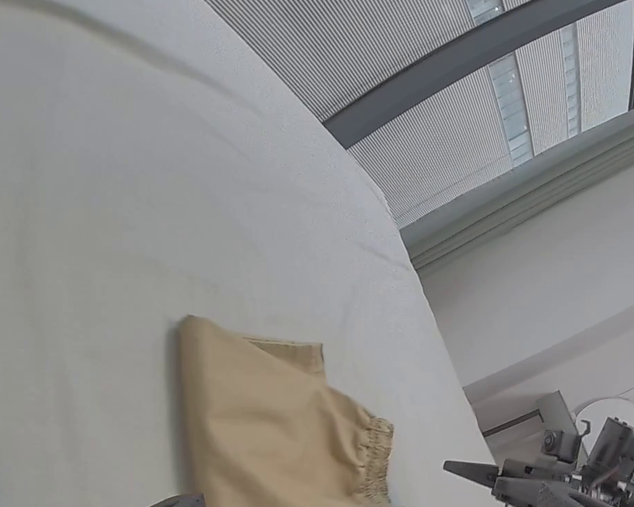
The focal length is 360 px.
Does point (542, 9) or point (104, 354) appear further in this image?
point (542, 9)

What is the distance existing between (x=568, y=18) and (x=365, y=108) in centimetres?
92.0

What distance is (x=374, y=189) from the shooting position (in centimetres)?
153.2

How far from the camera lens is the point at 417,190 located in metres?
1.83

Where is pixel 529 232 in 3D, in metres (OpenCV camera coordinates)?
(1.254, -0.163, 1.915)

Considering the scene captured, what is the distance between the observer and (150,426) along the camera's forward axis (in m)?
0.22

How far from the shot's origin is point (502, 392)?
7.152 feet

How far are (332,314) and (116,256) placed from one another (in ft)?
1.12

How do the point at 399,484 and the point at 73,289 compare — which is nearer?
the point at 73,289

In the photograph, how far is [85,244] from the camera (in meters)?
0.26

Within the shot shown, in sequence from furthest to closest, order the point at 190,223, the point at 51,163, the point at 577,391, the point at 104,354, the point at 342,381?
1. the point at 577,391
2. the point at 342,381
3. the point at 190,223
4. the point at 51,163
5. the point at 104,354

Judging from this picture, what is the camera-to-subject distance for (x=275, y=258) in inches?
19.38

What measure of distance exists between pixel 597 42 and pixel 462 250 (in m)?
1.33

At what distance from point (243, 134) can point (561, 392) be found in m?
2.53

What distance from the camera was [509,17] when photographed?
3.934ft

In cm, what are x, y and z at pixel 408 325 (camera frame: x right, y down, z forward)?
(23.2, 18.2, 87.5)

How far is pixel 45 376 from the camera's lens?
0.600 ft

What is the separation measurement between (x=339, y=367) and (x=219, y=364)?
0.25 meters

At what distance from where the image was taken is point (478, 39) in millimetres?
1248

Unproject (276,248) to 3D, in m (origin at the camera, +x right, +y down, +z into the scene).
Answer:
(-0.057, -0.008, 0.512)

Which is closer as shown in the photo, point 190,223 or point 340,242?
point 190,223

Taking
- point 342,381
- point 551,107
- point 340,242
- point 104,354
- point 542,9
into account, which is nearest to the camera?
point 104,354

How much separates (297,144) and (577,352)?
2202 millimetres
